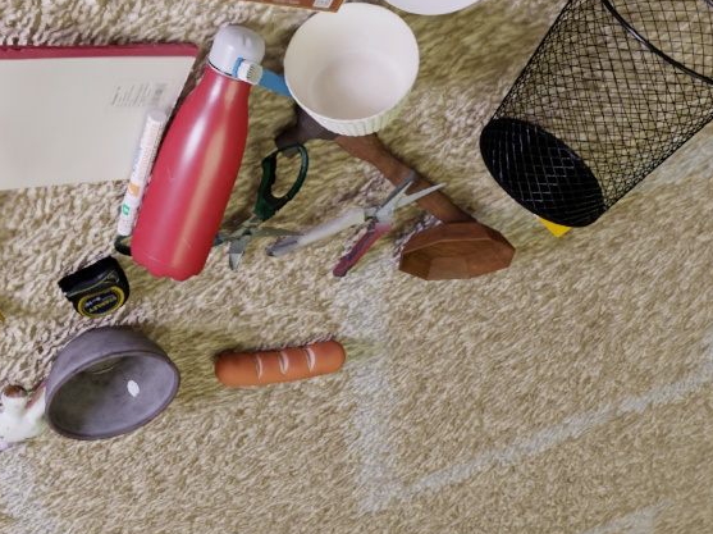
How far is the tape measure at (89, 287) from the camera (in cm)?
115.7
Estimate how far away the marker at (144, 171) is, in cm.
106.1
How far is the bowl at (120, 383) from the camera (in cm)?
123.4
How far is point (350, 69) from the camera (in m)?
0.992
